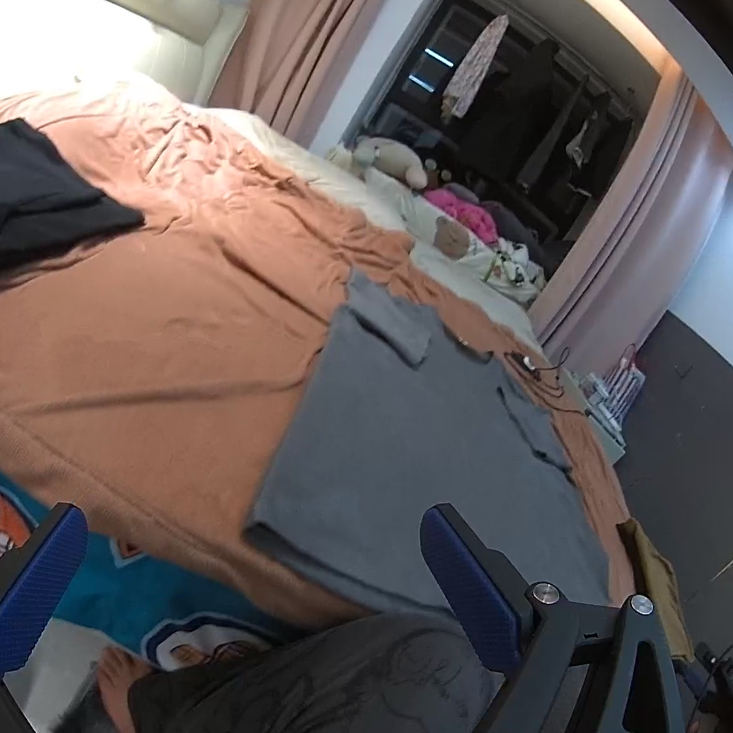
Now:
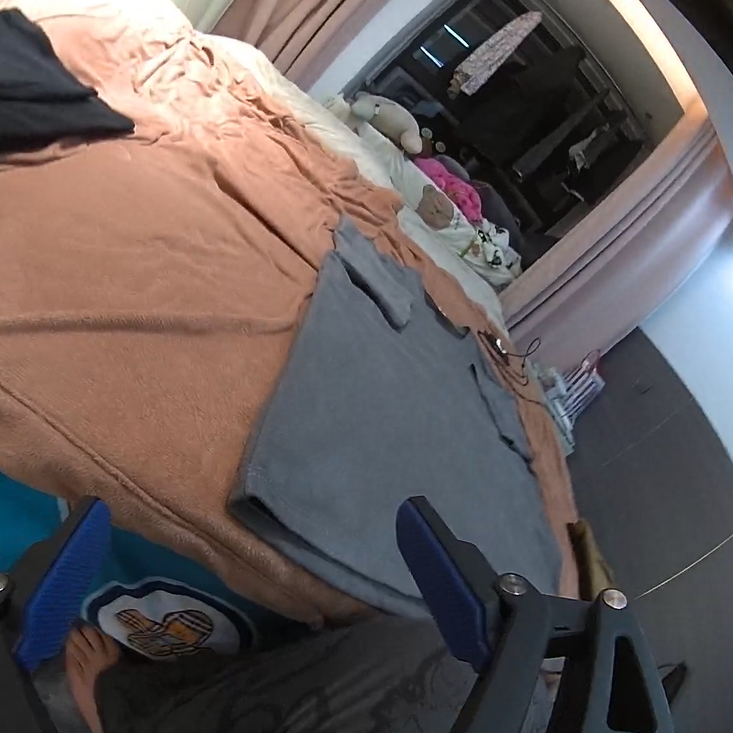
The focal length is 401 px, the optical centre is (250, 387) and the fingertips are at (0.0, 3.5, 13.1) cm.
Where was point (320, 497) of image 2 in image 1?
[331, 523]
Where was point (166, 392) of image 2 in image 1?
[187, 447]
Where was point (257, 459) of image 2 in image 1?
[265, 494]
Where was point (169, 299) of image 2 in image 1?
[187, 372]
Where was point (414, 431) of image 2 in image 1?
[430, 458]
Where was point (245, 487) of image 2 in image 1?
[253, 516]
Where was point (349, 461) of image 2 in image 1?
[361, 490]
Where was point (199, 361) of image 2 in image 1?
[215, 421]
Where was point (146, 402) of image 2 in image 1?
[171, 456]
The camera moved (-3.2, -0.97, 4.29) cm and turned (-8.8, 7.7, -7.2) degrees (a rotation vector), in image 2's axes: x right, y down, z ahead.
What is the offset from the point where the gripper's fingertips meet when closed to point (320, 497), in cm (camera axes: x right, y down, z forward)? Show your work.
Same point in image 1: (331, 523)
Lens distortion: small
With the camera's turn undone = (331, 523) rotated by (8.8, -7.7, 7.2) degrees = (261, 461)
Disparity in x = 261 − 320 = -59 px
Pixels from centre = 261 − 250 = 11 px
Depth = (focal length × move right − pixels from centre × move ahead) ÷ disparity = (401 × (-3.2) − 11 × 4.29) ÷ (-59) = (-1283.2 − 47.19) ÷ (-59) = -1330.39 ÷ (-59) = 22.5 cm
Right of the camera ≈ 4.1 cm
Down from the camera ≈ 6.4 cm
Offset = (right, down, depth) − fingertips = (4.1, 6.4, 22.5) − (0.0, 3.5, 13.1) = (4.1, 2.9, 9.4) cm
Between the fingers? no
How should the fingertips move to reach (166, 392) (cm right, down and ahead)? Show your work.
Same point in image 1: (187, 447)
Lens distortion: small
With the camera's turn undone = (187, 447) rotated by (8.8, -7.7, 7.2) degrees = (128, 374)
Disparity in x = 128 − 166 = -38 px
Pixels from centre = 128 − 250 = -122 px
Depth = (focal length × move right − pixels from centre × move ahead) ÷ disparity = (401 × (-3.2) − (-122) × 4.29) ÷ (-38) = (-1283.2 − (-523.38)) ÷ (-38) = -759.82 ÷ (-38) = 20.0 cm
Right of the camera = (x − centre x) × depth ÷ focal length = (166 − 250) × 20.0 ÷ 401 = -4.2 cm
Down from the camera = (y − centre y) × depth ÷ focal length = (392 − 387) × 20.0 ÷ 401 = 0.2 cm
Offset = (right, down, depth) − fingertips = (-4.2, 0.2, 20.0) − (0.0, 3.5, 13.1) = (-4.2, -3.3, 6.9) cm
Between the fingers? no
